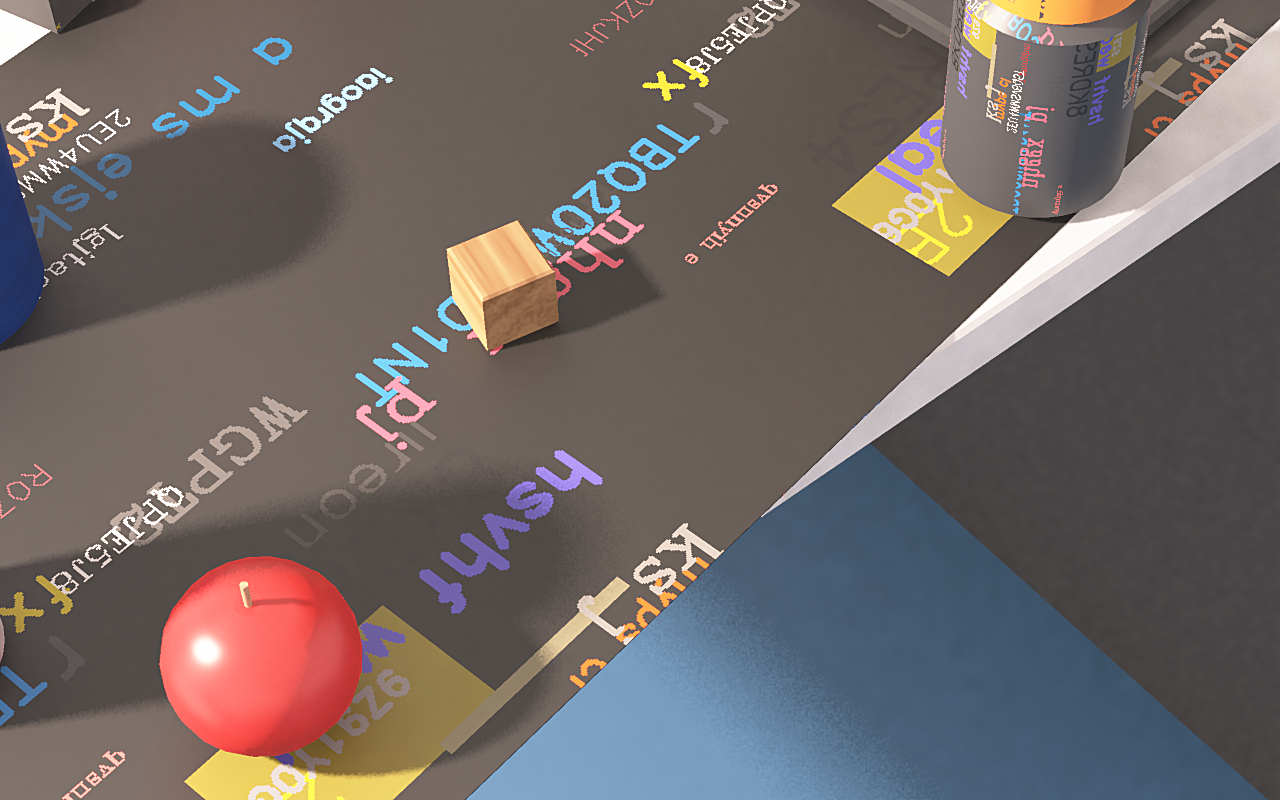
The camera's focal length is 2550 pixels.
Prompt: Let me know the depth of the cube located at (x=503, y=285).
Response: Somewhere near 868 millimetres.

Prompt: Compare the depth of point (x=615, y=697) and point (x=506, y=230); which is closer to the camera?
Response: Point (x=506, y=230), by the look of it.

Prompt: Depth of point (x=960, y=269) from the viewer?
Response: About 905 millimetres from the camera.

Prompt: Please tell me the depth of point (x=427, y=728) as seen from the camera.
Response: Around 791 millimetres.

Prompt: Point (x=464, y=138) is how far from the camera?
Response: That's 952 millimetres.

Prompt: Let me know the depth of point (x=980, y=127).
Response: Its depth is about 890 millimetres.

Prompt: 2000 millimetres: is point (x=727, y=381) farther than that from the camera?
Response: nope

